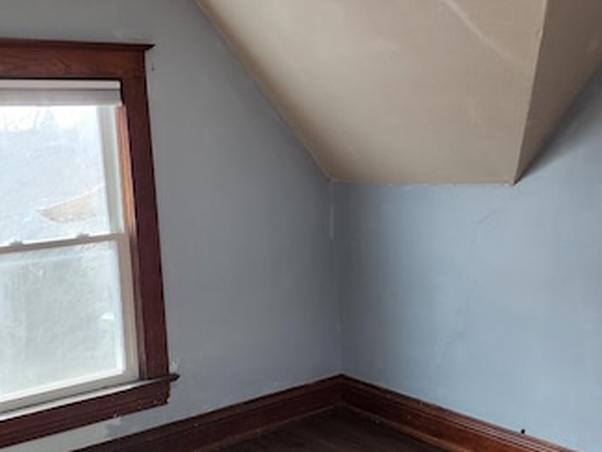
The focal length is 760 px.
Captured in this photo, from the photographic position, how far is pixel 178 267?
11.2 ft

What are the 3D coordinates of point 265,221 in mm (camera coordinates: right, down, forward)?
(-173, -22, 3705)

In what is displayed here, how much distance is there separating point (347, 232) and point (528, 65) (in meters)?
1.58

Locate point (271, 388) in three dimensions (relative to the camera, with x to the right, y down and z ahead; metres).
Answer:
(-0.15, 0.80, 3.78)

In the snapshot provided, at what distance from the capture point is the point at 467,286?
334 cm

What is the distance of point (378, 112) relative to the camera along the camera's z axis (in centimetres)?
317

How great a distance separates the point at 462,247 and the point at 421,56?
3.09ft

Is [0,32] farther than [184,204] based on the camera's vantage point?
No

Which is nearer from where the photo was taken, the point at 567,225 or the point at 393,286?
the point at 567,225

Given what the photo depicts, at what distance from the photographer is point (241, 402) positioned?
3654 millimetres

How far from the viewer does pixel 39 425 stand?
118 inches

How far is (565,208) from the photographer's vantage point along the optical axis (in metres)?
2.91

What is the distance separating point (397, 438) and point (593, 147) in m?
1.64

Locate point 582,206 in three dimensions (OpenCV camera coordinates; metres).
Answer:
(1.04, -0.07, 2.85)

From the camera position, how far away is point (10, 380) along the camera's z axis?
3.02 metres

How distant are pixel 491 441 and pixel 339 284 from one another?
3.73 ft

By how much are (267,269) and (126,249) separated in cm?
75

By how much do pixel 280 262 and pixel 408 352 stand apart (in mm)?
757

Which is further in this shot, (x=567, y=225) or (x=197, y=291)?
(x=197, y=291)

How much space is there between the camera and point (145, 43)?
3.22m

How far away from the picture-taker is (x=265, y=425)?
3736 millimetres
